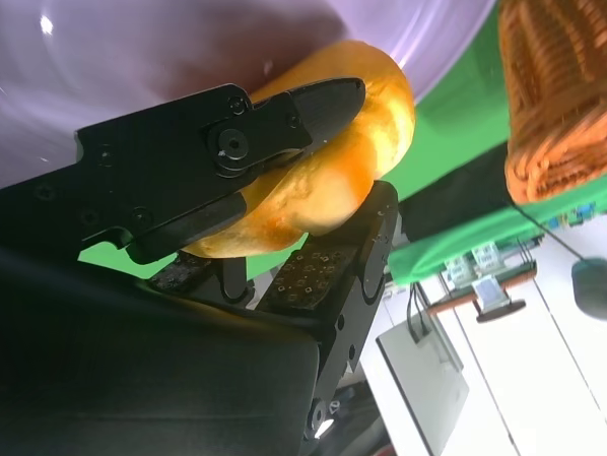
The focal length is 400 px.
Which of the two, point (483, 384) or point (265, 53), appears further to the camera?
point (483, 384)

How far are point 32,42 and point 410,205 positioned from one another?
0.720 metres

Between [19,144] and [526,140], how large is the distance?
200 millimetres

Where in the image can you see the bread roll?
[358,142]

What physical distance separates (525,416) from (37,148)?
2.121m

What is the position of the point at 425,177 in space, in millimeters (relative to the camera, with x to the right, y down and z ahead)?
(135, -56, 433)

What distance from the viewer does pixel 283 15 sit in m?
0.144

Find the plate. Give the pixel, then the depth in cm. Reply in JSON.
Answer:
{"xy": [186, 40], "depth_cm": 13.9}

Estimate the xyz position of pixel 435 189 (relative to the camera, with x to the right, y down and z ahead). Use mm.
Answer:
(253, -74, 748)

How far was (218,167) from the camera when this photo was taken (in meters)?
0.079

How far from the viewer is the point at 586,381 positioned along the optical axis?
1.664 metres

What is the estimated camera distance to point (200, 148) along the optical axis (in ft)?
0.259

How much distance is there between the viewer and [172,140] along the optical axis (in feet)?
0.249

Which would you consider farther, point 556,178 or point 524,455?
point 524,455

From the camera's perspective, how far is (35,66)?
13.0 cm

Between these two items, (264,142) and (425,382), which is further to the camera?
(425,382)

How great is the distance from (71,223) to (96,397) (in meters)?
0.030

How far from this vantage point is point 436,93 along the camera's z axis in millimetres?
259

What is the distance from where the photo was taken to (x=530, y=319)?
1778mm
